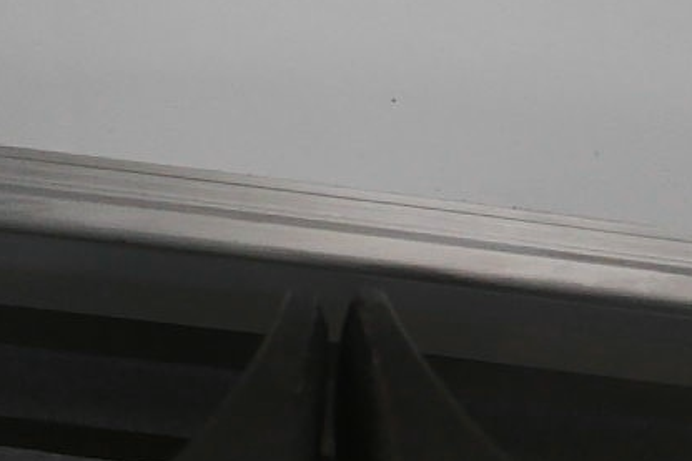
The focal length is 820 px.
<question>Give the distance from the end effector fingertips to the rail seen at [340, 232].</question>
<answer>8.0 centimeters.</answer>
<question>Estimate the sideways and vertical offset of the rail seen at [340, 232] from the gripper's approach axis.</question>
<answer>0.2 centimeters right / 2.3 centimeters down.</answer>
